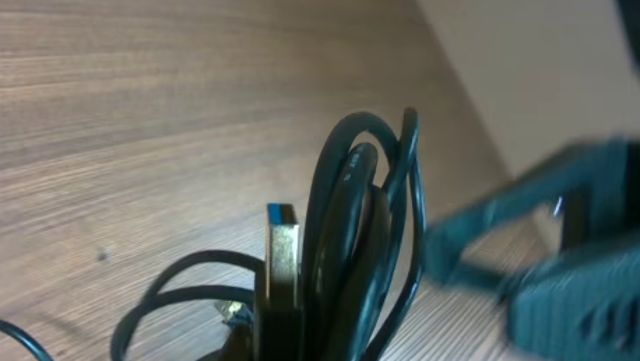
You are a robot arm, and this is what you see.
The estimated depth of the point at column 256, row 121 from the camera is 51 centimetres.
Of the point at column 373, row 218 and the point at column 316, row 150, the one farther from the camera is the point at column 316, row 150.
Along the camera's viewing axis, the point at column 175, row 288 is 37 centimetres out.
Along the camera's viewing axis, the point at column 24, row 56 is 36 centimetres out.
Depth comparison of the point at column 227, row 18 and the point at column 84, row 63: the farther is the point at column 227, row 18.
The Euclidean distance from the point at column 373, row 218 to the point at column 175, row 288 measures 32 centimetres.
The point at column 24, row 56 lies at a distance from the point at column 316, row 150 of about 31 centimetres.
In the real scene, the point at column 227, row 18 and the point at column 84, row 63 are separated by 20 centimetres, point to point.
